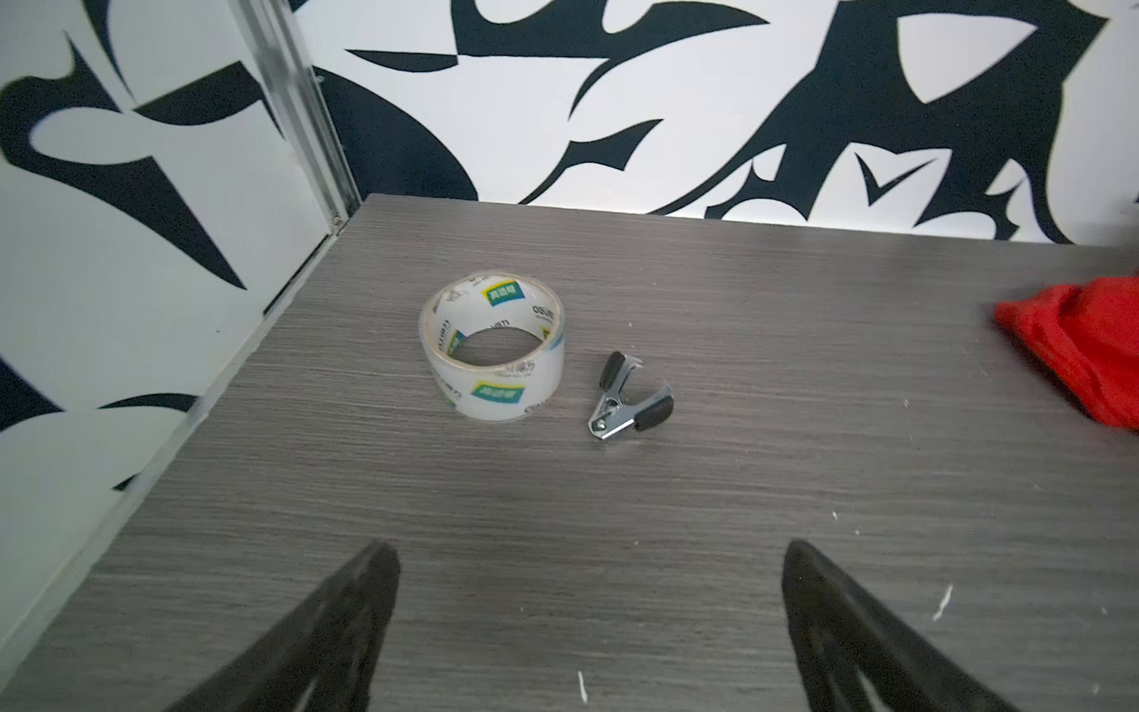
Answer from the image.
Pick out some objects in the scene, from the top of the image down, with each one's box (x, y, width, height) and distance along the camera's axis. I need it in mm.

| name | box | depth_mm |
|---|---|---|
| clear tape roll | [419, 272, 146, 149] | 238 |
| metal spring clamp | [588, 351, 86, 89] | 250 |

